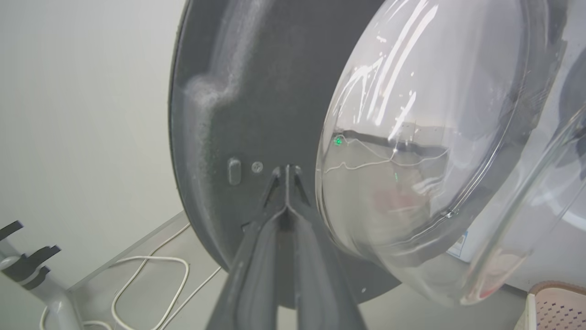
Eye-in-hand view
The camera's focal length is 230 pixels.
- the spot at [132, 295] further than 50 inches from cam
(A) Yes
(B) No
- B
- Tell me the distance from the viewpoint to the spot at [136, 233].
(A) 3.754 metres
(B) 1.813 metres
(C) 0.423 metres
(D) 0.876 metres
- D
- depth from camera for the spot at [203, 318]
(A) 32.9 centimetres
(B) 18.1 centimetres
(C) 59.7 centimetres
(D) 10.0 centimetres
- C
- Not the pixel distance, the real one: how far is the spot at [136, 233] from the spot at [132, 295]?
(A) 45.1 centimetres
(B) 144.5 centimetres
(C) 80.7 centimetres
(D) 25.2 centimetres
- D
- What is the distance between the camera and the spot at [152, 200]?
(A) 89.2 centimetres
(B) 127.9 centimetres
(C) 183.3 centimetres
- A
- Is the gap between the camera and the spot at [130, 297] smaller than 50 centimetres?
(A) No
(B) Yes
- A
